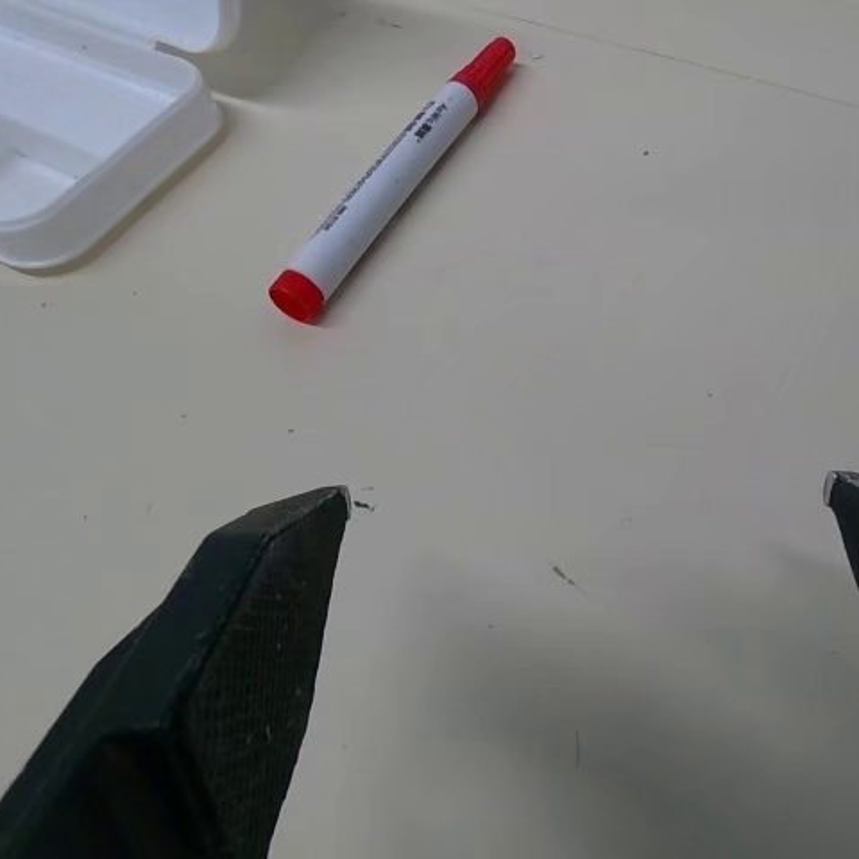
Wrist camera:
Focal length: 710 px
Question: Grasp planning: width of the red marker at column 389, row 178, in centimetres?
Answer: 1.4 cm.

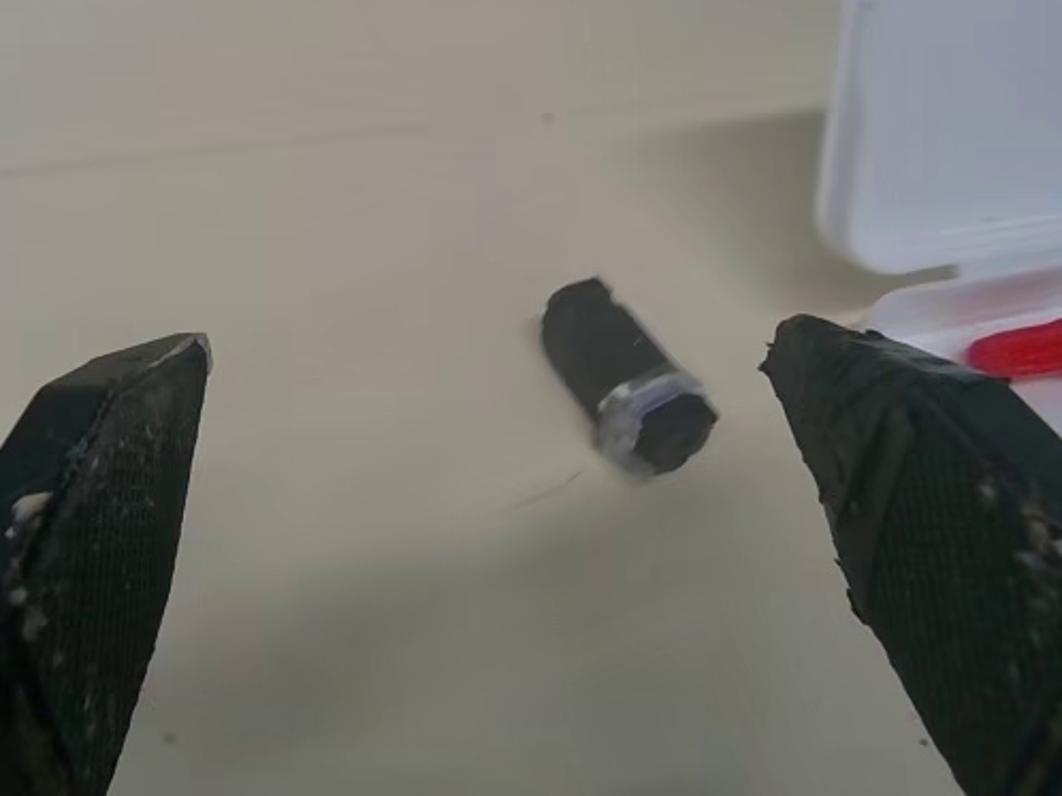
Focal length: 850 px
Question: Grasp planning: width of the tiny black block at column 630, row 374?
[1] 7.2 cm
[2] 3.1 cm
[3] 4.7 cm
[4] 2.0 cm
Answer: 4

